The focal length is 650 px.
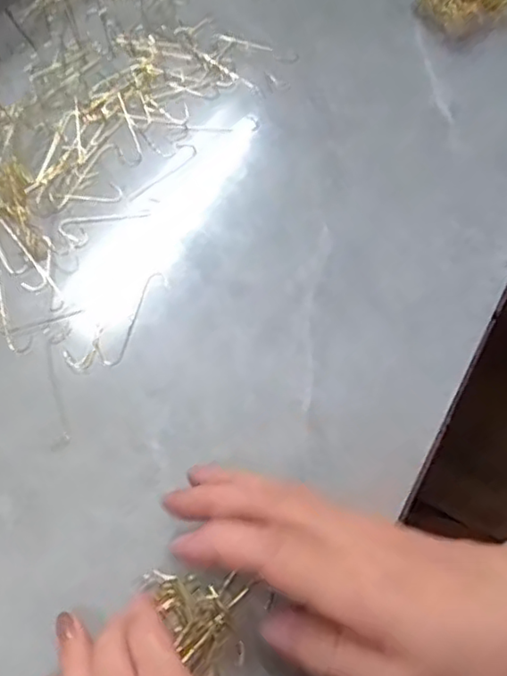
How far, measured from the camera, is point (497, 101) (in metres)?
0.46

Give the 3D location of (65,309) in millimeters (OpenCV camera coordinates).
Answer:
(-105, -16, 360)

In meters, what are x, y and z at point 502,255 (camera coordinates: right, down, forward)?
(0.151, -0.050, 0.398)

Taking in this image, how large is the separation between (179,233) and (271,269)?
6.0 cm

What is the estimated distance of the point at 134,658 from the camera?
25.4 cm

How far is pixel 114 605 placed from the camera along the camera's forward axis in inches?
11.70

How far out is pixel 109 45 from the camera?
460mm

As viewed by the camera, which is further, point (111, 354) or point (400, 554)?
point (111, 354)

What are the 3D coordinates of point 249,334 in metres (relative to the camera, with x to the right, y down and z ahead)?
(-0.002, -0.002, 0.366)

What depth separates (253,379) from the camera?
353 mm

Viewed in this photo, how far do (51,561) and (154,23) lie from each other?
1.230 feet

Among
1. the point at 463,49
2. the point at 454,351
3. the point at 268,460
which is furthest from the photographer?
the point at 463,49

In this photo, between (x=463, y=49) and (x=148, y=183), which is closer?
(x=148, y=183)

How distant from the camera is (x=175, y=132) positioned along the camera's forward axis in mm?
427

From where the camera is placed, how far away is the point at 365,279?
387 millimetres

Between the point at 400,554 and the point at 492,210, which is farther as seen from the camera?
the point at 492,210

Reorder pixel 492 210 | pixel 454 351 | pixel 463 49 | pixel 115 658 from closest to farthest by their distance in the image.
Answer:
pixel 115 658, pixel 454 351, pixel 492 210, pixel 463 49

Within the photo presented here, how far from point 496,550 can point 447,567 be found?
2.8 centimetres

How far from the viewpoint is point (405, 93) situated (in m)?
0.46

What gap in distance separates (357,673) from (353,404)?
13.6 cm

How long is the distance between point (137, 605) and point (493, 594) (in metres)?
0.14

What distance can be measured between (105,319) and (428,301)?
0.19 metres

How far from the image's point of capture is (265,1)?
19.49 inches
